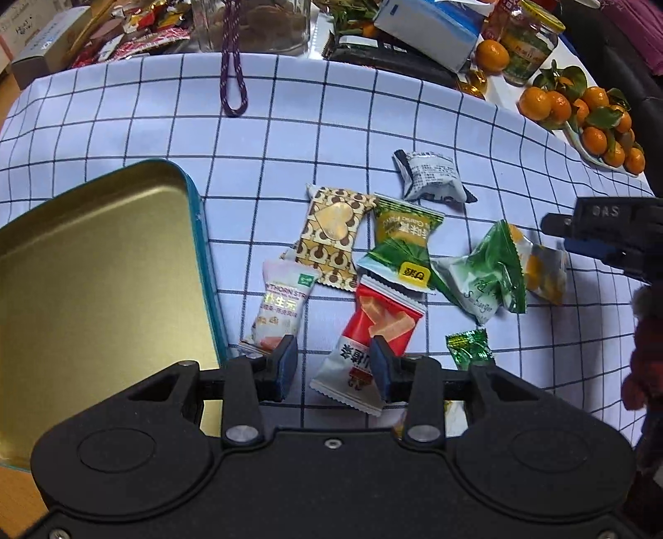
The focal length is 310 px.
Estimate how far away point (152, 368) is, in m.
0.177
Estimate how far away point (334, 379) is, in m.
0.181
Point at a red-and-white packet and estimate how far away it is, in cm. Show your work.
Position in the image: (383, 311)
Endpoints: (343, 402), (397, 291)
Apparent size = sqrt((397 - 343)^2 + (402 - 291)^2) = 123 px
Physical size: about 7.9 cm
Distance = focal length * physical size / apparent size = 310 * 7.9 / 123 = 19.9 cm
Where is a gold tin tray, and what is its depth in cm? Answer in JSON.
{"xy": [109, 290], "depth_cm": 18.7}
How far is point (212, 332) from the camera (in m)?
0.157
